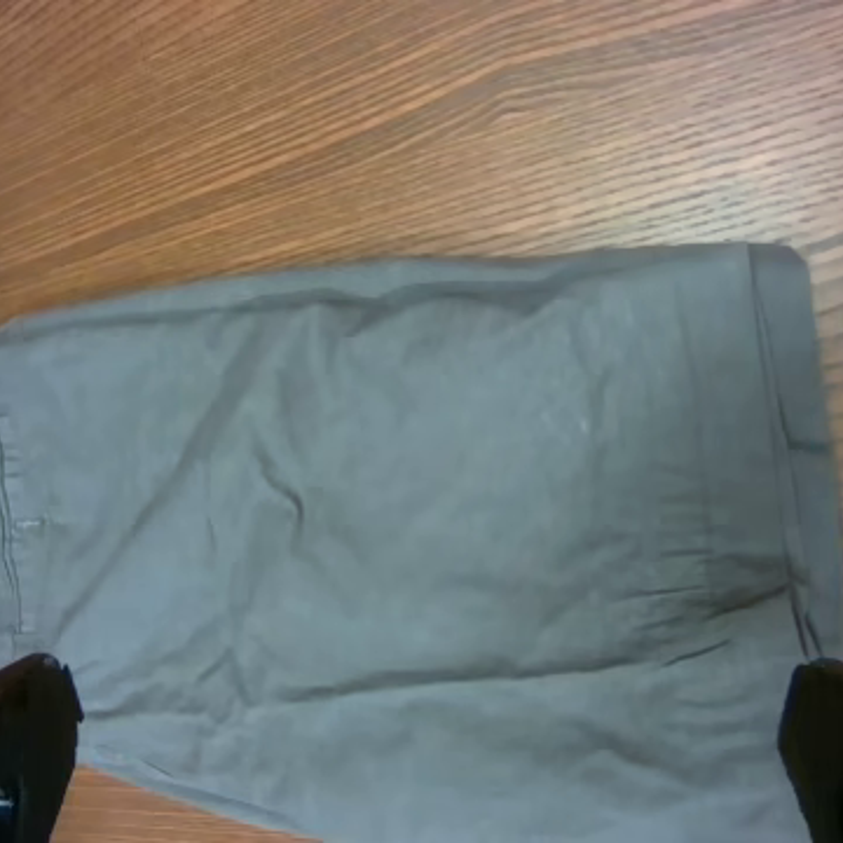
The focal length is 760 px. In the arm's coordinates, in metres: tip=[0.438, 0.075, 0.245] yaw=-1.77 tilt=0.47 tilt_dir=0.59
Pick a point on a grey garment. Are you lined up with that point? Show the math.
Grey garment: pixel (396, 511)
Spot straight below the gripper: (626, 443)
Error right in the picture: about -0.104 m
Error up in the picture: about -0.037 m
Picture right, in the arm's axes = (cos(yaw), sin(yaw)) = (cos(-1.77), sin(-1.77)) = (-0.198, -0.980)
Picture up, in the arm's axes = (-sin(yaw), cos(yaw)) = (0.980, -0.198)
Move = error right * picture right + error up * picture up = -0.104 * (-0.198, -0.980) + (-0.037) * (0.980, -0.198) = (-0.016, 0.109) m
Goal = tip + move = (0.438, 0.075) + (-0.016, 0.109) = (0.422, 0.184) m
Length of the move = sqrt((-0.016)^2 + 0.109^2) = 0.110 m
Lined up (within 0.02 m)? 0.110 >= 0.02, so no
